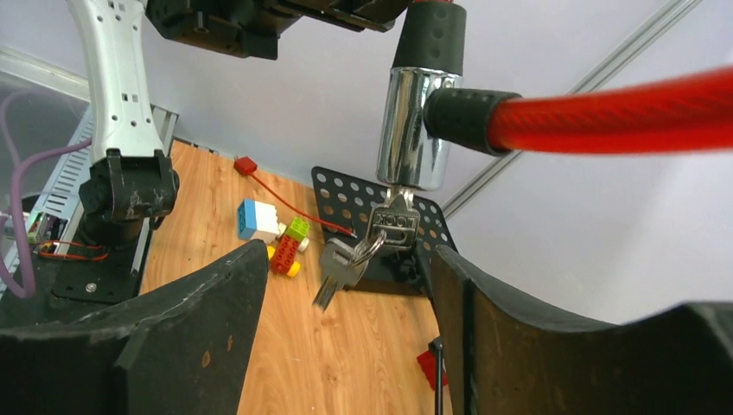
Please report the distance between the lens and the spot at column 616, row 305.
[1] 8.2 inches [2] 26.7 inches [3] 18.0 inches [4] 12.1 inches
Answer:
2
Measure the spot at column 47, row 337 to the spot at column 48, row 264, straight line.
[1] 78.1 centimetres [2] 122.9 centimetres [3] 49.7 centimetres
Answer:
3
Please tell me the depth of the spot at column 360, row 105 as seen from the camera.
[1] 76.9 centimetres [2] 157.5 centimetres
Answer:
1
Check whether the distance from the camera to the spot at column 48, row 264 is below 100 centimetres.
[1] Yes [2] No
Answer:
1
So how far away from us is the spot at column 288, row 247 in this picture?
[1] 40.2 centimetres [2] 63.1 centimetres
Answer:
2
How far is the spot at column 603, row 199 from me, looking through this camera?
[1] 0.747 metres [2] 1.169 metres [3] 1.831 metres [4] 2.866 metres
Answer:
1
